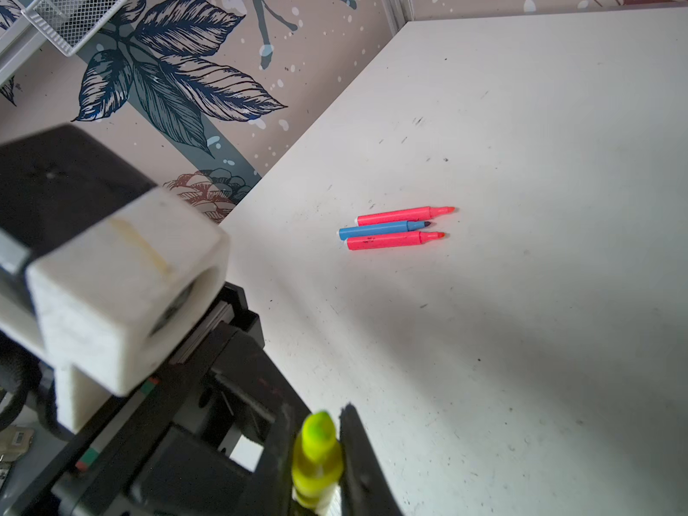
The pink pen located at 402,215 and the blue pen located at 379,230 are 3.2 cm apart.
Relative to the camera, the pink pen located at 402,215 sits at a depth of 36.4 cm.
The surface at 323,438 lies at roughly 7.1 cm from the camera.
